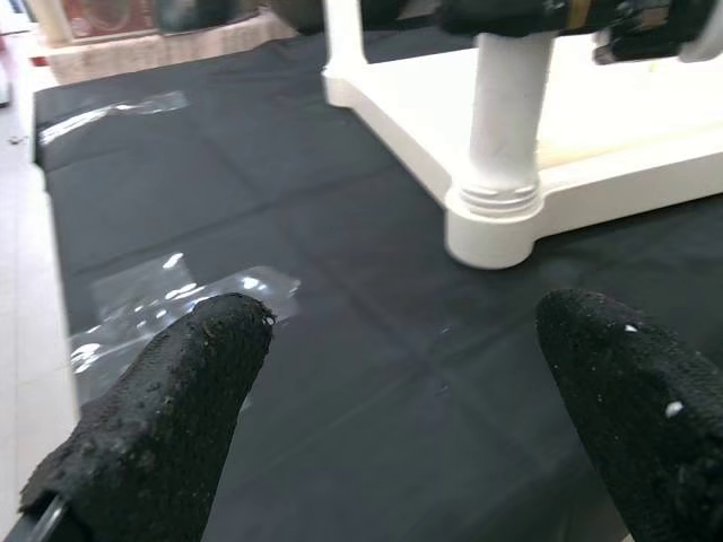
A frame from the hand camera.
1. Which of these is closer to the viewer: pixel <101, 145> or pixel <542, 176>? Answer in a sentence.
Checking pixel <101, 145> against pixel <542, 176>, the one with less depth is pixel <542, 176>.
2. Tell me how far it is between the socket @ <497, 226> and pixel <601, 261>. Answer in a sentence.
The distance of the socket @ <497, 226> from pixel <601, 261> is about 74 millimeters.
3. How much more remote from the camera is pixel <389, 245> than the socket @ <497, 226>? Answer in a sentence.
The distance from the camera to pixel <389, 245> minus the distance to the socket @ <497, 226> comes out to 47 millimeters.
